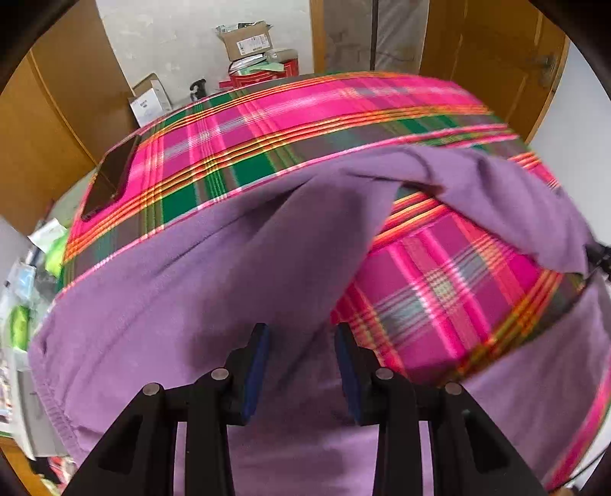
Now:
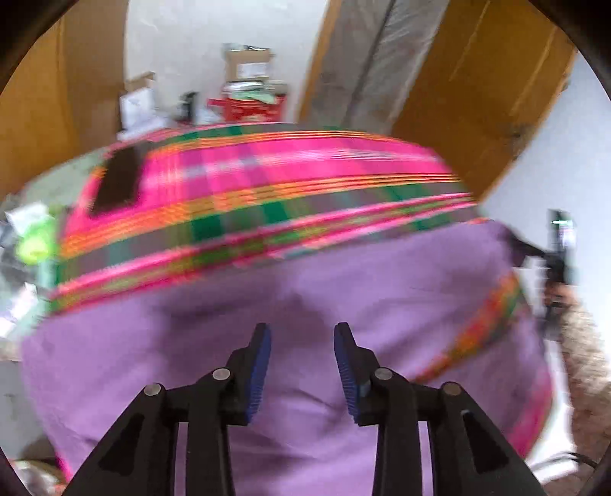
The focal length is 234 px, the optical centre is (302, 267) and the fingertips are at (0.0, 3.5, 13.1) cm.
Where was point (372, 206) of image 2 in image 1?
[382, 141]
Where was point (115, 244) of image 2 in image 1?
[102, 239]
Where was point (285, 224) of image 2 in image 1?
[270, 177]
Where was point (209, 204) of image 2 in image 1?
[187, 176]
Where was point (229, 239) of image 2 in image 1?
[202, 209]
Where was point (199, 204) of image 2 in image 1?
[177, 179]
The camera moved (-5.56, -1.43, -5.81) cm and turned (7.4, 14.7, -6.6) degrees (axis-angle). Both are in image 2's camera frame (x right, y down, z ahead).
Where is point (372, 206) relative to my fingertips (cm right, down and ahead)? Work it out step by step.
In image 1: (382, 141)
Lens distortion: too large to triangulate
Estimated depth: about 30.5 cm
Right of the camera: about 9.6 cm
Down from the camera: about -8.4 cm
From the fingertips = (right, down, depth) - fingertips = (9.6, -8.4, 30.5) - (0.0, 3.5, 13.1) = (9.6, -11.9, 17.4) cm
Would the fingertips close on that exact spot? no
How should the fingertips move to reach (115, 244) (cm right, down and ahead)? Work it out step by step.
In image 1: (102, 239)
Lens distortion: too large to triangulate
Estimated depth: about 18.9 cm
Right of the camera: about -19.9 cm
Down from the camera: about -2.4 cm
From the fingertips = (right, down, depth) - fingertips = (-19.9, -2.4, 18.9) - (0.0, 3.5, 13.1) = (-19.9, -5.9, 5.8) cm
Would the fingertips close on that exact spot? no
